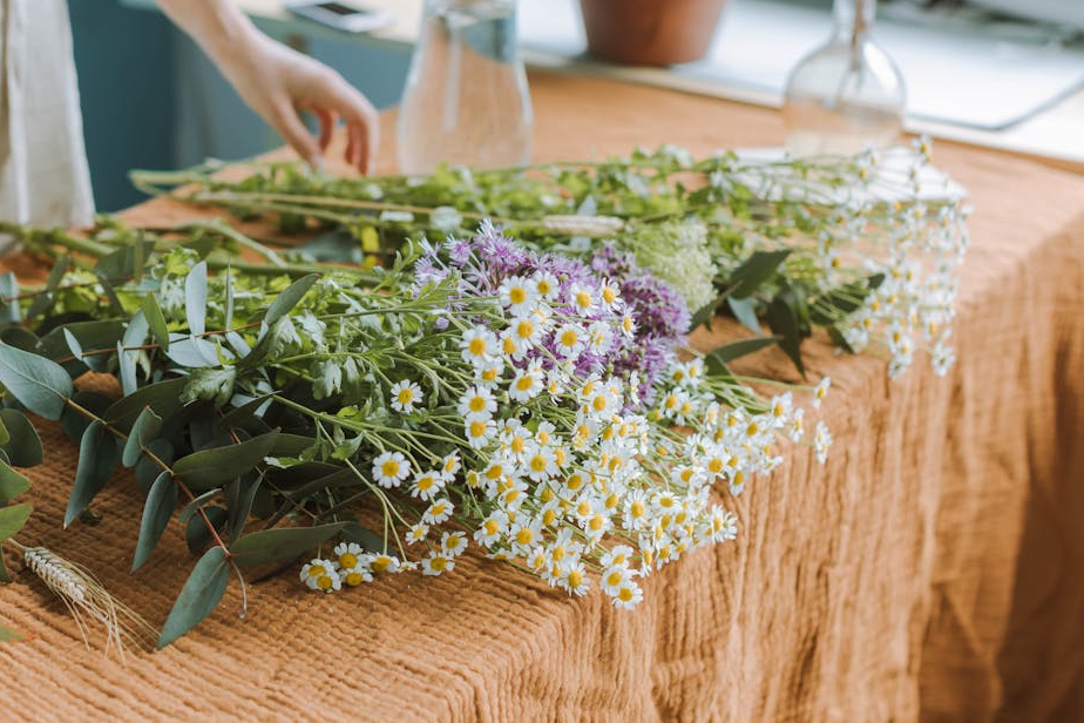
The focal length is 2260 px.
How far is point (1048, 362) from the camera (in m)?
1.986
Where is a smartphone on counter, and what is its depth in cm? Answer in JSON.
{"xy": [338, 14], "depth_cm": 259.9}
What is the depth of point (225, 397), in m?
1.460
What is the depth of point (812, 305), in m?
1.734
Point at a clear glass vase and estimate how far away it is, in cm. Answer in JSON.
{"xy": [469, 22], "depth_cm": 188.6}
